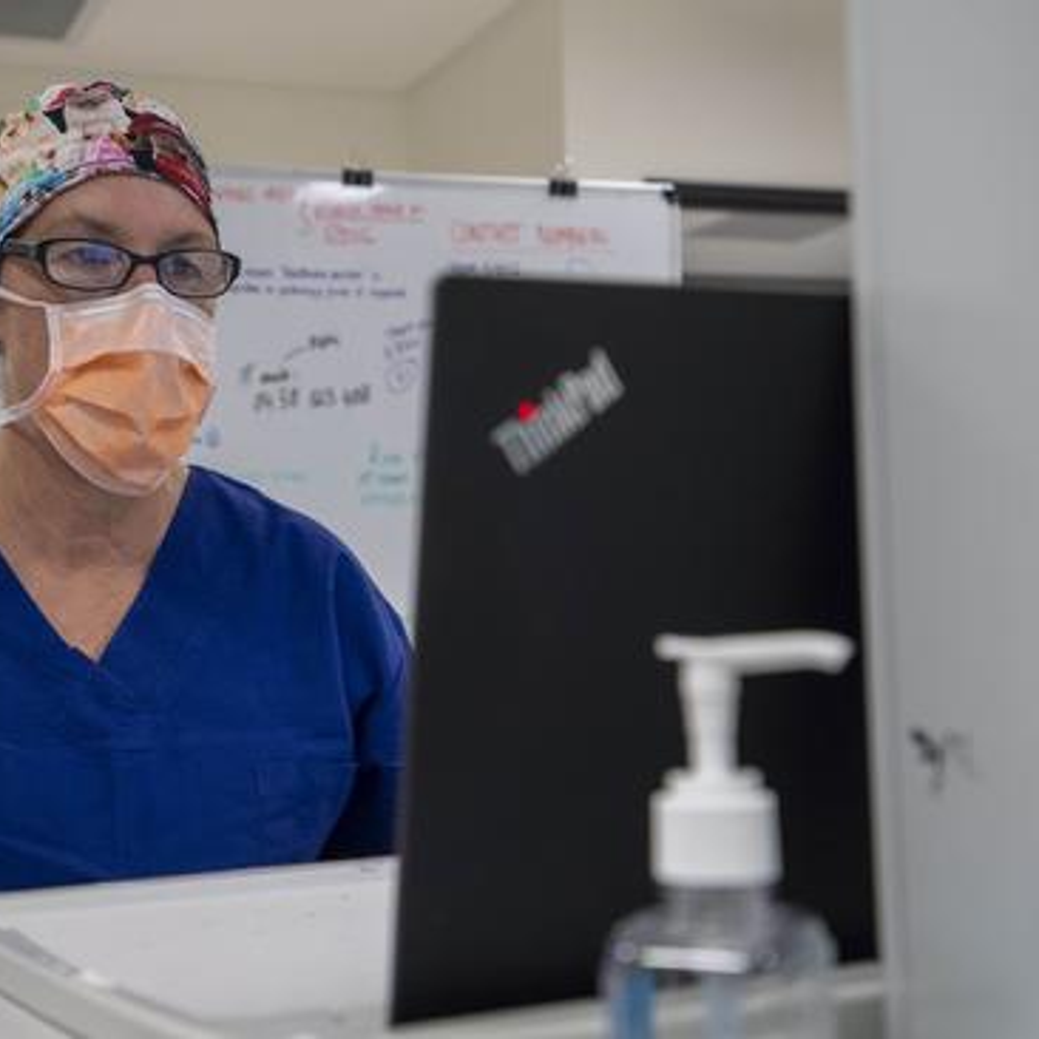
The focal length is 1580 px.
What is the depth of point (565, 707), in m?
0.452
